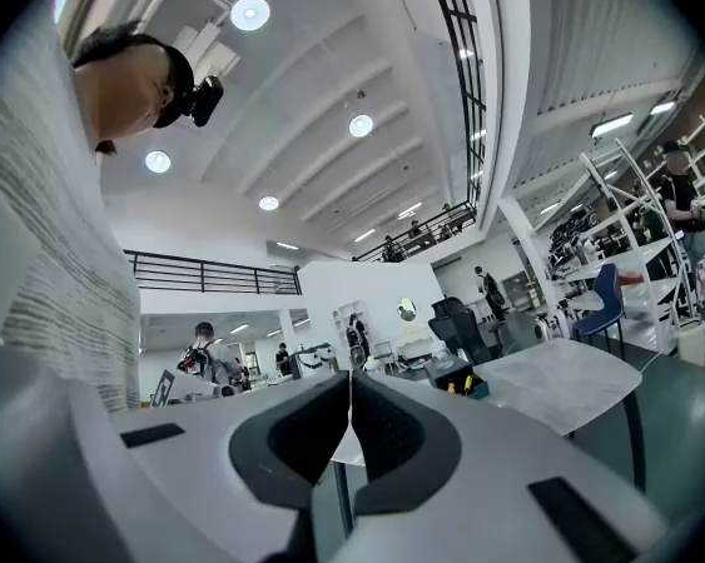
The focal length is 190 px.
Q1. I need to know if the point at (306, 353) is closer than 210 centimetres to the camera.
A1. nope

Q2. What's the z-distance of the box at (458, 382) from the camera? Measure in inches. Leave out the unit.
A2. 23.7

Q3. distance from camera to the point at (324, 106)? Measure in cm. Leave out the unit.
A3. 368.2

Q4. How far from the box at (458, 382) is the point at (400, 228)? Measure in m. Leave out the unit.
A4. 8.016

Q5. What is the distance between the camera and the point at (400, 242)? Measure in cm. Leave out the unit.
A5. 621.3

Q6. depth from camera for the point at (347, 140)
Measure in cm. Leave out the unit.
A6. 476.4

